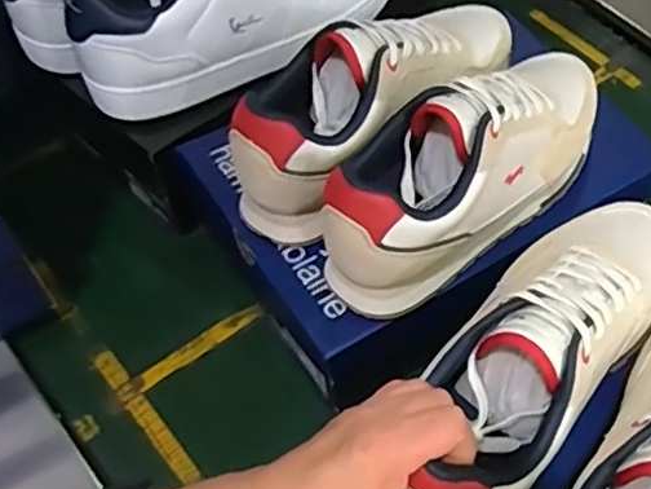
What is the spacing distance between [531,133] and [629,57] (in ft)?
1.407

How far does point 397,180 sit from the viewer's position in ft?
1.683

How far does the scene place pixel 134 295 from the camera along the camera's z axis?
741 mm

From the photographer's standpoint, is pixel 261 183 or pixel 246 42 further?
pixel 246 42

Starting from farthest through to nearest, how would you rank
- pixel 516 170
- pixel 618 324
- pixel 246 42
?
pixel 246 42 → pixel 516 170 → pixel 618 324

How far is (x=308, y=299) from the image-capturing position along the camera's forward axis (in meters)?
0.545

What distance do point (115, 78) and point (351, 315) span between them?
0.271 meters

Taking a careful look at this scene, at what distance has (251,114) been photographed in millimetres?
503

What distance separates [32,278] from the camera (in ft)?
2.061

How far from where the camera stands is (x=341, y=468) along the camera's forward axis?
0.341 m

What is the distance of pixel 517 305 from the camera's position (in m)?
0.399

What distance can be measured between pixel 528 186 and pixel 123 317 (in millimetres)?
415

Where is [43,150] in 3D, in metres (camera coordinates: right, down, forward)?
(-0.269, -0.090, 0.790)

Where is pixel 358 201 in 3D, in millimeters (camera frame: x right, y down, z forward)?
(23, -26, 447)

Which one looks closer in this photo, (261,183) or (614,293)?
(614,293)

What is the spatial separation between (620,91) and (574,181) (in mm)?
302

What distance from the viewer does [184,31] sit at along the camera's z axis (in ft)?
2.015

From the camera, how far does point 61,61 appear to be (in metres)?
0.684

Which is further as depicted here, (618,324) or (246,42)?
(246,42)

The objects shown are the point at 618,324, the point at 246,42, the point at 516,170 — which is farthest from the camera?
the point at 246,42

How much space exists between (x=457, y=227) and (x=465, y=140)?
0.058 metres

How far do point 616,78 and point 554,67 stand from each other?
296 mm

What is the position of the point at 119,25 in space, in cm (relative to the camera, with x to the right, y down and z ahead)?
(-15.1, -16.7, 60.8)
